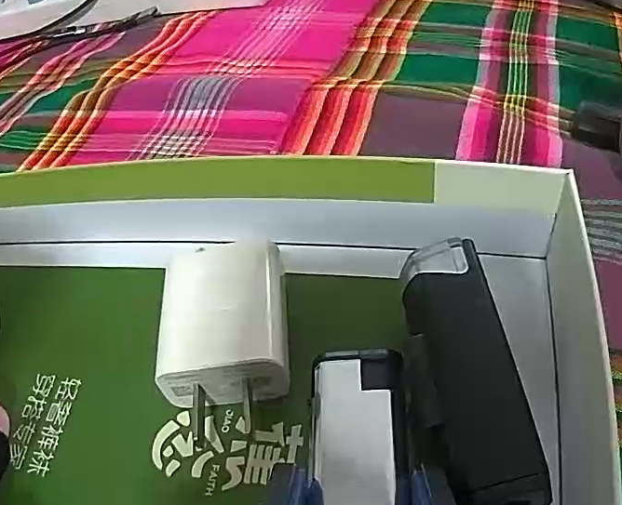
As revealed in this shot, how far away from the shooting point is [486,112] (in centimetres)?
21.3

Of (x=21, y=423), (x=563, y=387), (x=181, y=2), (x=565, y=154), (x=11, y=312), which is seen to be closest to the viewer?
(x=563, y=387)

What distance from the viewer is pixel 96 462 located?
0.137 meters

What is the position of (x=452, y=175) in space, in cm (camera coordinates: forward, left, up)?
(15.0, -3.8, 2.1)

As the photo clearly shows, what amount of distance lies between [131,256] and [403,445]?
0.112m

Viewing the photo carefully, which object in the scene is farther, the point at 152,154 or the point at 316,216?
the point at 152,154

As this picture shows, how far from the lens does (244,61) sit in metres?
0.284

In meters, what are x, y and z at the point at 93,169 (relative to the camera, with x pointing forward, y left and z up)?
(0.172, 0.069, 0.028)

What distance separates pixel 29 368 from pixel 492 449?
138 mm

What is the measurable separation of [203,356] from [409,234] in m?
0.070

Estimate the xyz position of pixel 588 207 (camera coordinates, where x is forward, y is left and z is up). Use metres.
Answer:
(0.180, -0.094, 0.018)

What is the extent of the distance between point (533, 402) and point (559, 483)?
0.076 feet

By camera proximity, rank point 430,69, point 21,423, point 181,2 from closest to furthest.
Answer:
1. point 21,423
2. point 430,69
3. point 181,2

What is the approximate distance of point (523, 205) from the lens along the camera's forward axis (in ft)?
0.495

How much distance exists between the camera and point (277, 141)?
0.732 feet

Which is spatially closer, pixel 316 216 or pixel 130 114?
pixel 316 216

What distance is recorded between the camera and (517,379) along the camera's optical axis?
0.359 feet

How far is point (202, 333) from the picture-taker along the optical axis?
137mm

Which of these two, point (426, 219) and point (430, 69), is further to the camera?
point (430, 69)

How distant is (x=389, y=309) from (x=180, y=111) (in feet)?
0.478

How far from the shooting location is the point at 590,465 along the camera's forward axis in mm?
98

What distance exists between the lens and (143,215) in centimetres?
18.1

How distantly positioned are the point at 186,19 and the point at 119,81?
0.082 metres
